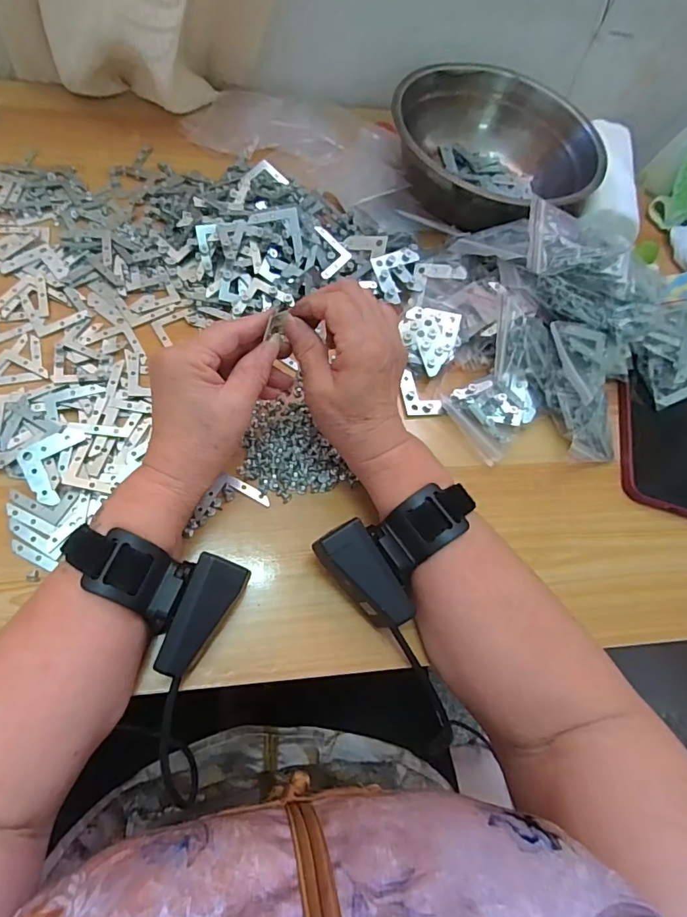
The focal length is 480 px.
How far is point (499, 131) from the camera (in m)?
0.453
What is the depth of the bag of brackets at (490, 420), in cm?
38.3
